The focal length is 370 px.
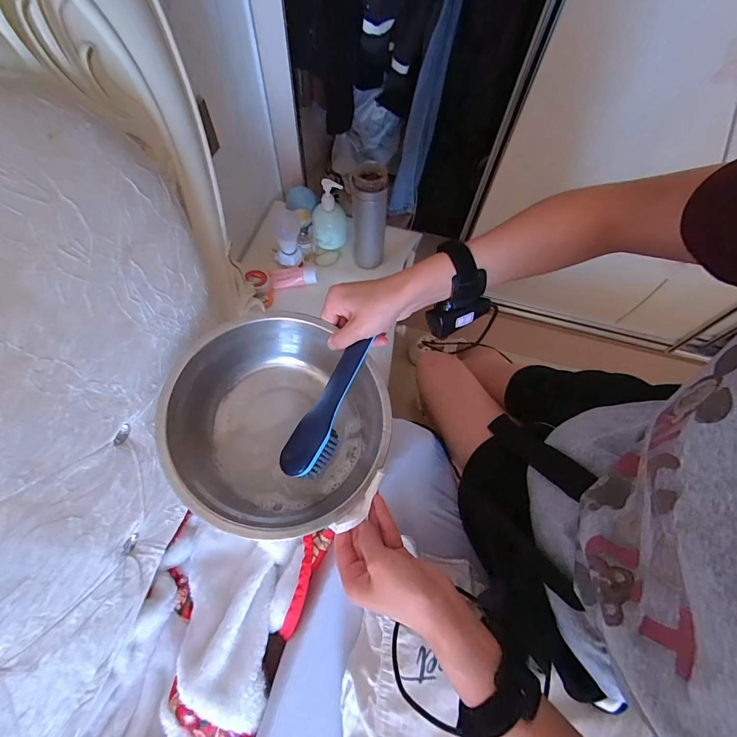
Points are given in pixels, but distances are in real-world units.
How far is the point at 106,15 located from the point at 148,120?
0.242 ft

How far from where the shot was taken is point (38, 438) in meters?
0.28

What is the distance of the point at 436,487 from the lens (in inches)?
20.87

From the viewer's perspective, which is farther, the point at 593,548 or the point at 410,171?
the point at 410,171

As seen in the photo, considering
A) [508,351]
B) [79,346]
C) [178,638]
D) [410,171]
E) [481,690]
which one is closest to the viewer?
[481,690]

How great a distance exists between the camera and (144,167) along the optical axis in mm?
317

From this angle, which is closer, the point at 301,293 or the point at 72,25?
the point at 72,25

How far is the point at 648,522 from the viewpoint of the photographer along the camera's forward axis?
0.794ft

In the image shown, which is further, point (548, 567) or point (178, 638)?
point (178, 638)

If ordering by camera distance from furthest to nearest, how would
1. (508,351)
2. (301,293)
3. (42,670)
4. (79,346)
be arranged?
(508,351) > (301,293) > (42,670) > (79,346)

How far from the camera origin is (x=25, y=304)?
0.822 feet

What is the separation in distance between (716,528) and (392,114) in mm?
1106

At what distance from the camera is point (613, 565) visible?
25.5 centimetres

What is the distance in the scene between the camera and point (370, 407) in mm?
460

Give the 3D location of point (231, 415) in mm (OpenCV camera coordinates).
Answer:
(-158, 55, 426)

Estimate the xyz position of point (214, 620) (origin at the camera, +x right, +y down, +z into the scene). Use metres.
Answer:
(-0.185, 0.302, 0.441)

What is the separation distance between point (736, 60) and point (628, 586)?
2.598ft

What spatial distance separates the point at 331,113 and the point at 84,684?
1.13 meters

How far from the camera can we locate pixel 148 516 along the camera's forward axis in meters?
0.41

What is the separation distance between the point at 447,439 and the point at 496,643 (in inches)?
12.47

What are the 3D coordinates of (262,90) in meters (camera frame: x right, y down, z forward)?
(-0.200, -0.528, 0.698)

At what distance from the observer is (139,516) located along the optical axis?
0.40 m

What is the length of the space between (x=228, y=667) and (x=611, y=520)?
0.43 meters
